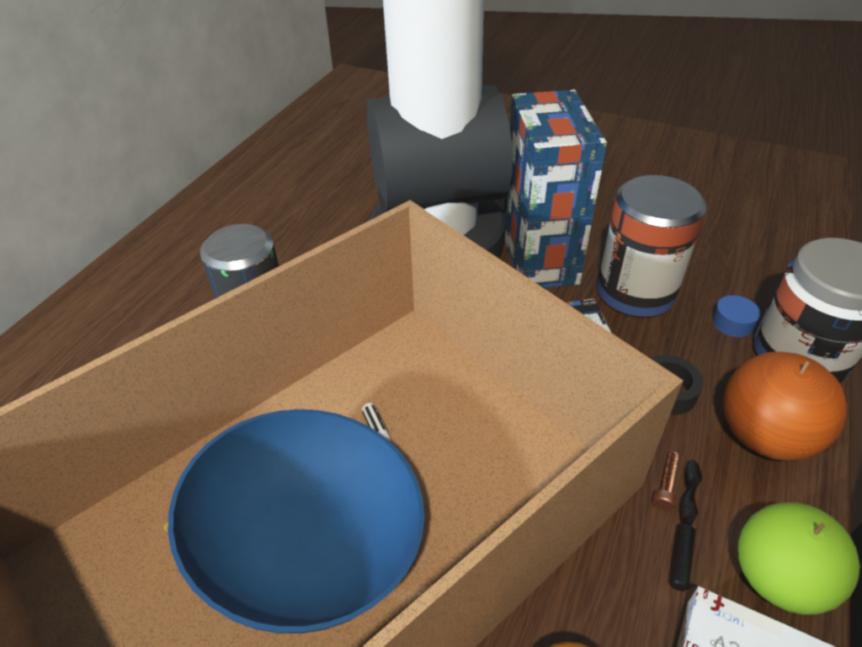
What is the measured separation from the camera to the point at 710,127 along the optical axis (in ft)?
8.062

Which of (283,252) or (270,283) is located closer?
(270,283)

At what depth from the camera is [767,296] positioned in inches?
24.82

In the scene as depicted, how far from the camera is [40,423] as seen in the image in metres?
0.416

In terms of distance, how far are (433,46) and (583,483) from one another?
0.348 meters

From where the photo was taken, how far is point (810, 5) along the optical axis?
10.245 ft

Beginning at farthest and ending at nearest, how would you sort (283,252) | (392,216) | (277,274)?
(283,252) → (392,216) → (277,274)

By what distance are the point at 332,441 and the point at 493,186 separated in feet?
0.907

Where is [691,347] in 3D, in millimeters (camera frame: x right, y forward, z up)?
(230, 586, -21)

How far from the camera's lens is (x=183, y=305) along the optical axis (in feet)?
2.087

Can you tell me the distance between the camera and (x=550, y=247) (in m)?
0.609

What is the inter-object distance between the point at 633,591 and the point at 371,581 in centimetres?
17.2

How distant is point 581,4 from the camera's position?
3.241 metres

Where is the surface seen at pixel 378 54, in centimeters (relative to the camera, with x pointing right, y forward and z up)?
(-23.6, 296.9, 120.5)

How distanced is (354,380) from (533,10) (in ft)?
10.536

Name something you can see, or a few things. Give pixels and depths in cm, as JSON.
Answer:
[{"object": "cap", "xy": [736, 316], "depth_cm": 58.8}, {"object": "bolt", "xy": [666, 491], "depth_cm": 46.8}]

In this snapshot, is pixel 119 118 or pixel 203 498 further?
pixel 119 118

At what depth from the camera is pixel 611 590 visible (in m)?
0.435
